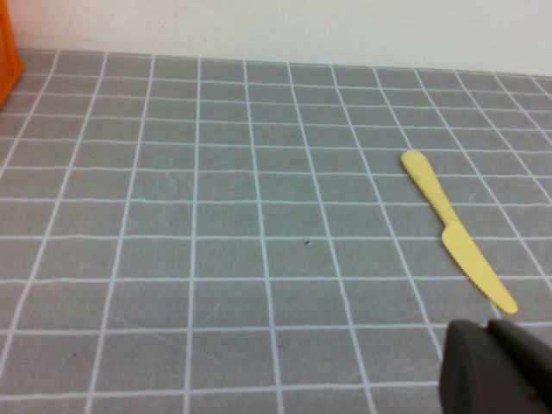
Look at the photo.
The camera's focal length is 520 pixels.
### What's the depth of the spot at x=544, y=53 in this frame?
65.3 cm.

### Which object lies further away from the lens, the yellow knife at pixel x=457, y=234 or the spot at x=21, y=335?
The yellow knife at pixel x=457, y=234.

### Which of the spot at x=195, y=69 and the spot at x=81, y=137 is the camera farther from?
The spot at x=195, y=69.

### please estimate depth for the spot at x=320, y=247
39.6 cm.

